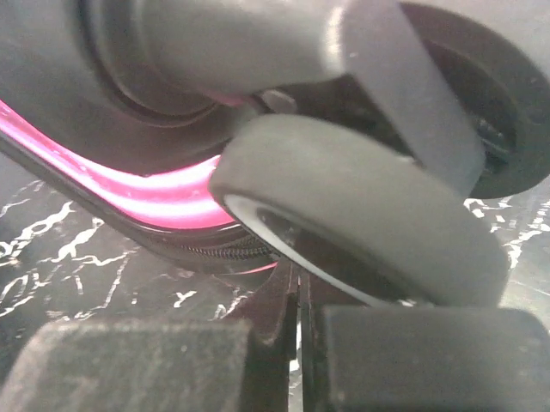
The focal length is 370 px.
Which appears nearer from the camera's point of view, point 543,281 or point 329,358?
point 329,358

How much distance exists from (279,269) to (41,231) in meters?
0.267

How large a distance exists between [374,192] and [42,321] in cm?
29.2

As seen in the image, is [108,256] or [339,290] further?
[108,256]

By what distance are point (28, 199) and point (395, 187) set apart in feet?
1.145

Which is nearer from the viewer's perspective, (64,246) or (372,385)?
(372,385)

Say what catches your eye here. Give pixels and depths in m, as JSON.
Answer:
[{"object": "castor wheel", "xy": [353, 215], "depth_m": 0.059}]

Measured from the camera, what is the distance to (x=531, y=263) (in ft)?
0.710

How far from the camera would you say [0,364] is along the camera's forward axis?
268mm

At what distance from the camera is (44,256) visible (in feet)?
0.978

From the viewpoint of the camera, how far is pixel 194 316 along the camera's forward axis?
0.250m

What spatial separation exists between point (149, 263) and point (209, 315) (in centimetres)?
6.2

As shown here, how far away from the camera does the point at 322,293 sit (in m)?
0.094

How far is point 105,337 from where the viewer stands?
0.111 feet

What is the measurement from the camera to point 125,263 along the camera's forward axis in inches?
11.01

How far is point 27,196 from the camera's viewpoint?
328 millimetres

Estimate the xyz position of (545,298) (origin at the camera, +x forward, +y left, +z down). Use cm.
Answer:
(20.6, -16.1, 5.5)

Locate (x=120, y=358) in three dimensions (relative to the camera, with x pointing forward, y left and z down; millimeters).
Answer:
(33, 13, 13)
